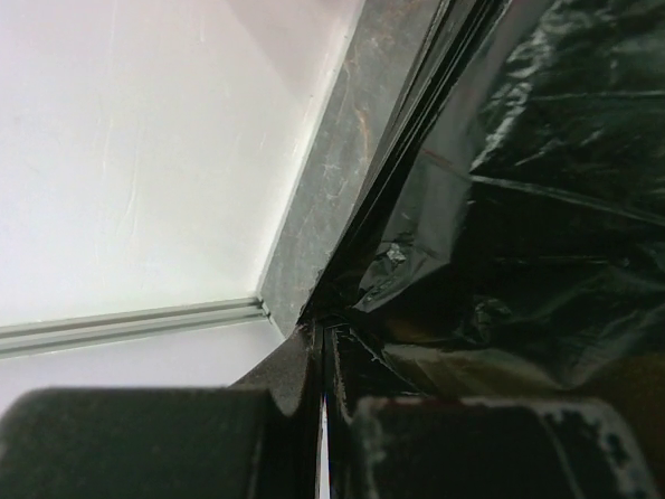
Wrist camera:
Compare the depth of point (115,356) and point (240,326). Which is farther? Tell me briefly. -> Point (240,326) lies farther out.
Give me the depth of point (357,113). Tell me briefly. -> Somewhere near 49.3 cm.
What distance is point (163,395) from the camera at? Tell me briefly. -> The camera is 3.4 cm from point (163,395).
